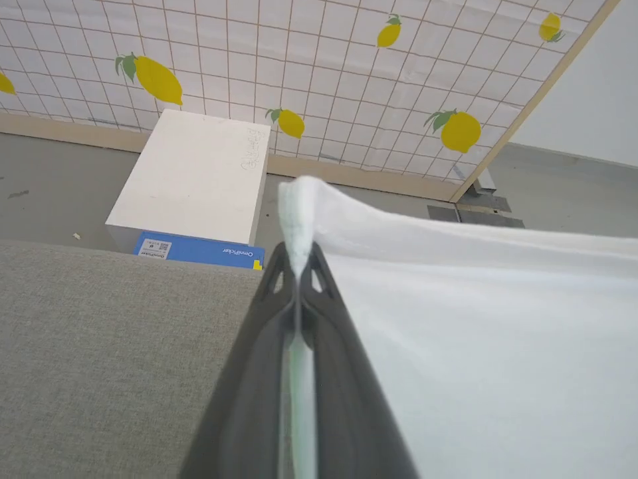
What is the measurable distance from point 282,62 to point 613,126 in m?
0.879

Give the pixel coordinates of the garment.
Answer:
(492, 345)

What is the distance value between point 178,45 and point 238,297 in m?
0.516

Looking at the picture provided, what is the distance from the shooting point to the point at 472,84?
598mm

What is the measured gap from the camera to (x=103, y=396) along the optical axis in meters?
0.178

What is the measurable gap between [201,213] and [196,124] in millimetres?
228

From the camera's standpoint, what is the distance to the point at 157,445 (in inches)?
6.72

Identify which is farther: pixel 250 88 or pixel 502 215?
pixel 502 215

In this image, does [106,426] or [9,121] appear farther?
[9,121]

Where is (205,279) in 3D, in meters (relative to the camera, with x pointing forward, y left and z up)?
(0.240, 0.086, -0.030)

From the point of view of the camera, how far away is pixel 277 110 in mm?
642

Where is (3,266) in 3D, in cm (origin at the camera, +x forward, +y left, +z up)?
(21.2, 23.1, -2.0)

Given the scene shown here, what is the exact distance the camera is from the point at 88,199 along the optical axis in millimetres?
661

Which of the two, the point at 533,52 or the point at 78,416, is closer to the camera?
the point at 78,416

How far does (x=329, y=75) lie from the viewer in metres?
0.583

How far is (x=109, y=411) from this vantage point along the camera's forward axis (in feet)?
0.573

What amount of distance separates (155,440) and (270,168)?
670 mm

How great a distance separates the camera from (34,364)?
0.180m
